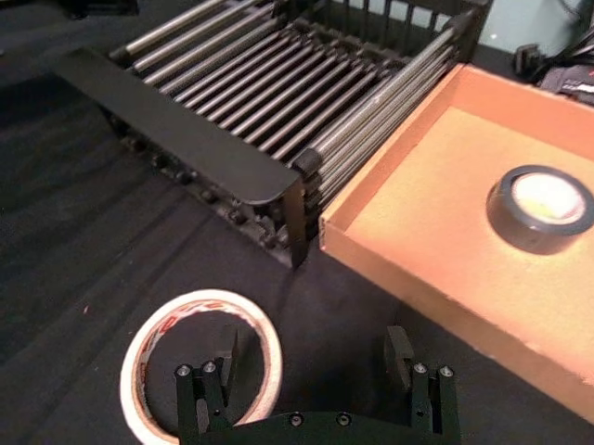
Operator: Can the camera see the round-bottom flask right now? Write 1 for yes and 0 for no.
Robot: 0
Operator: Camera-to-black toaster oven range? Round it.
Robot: I'd need a view that shows the black toaster oven, and this one doesn't.
Operator: What is the true 3D distance from the point at column 98, row 139 to the point at column 236, row 32? Round it.
Robot: 17 cm
Operator: Find the white tape. Give the pixel, then the depth in centimeters.
Robot: column 150, row 344, 22 cm
Operator: I need to know if the point at column 537, row 57 is closer than 10 cm to the camera. Write 1 for yes and 0 for no.
Robot: 0
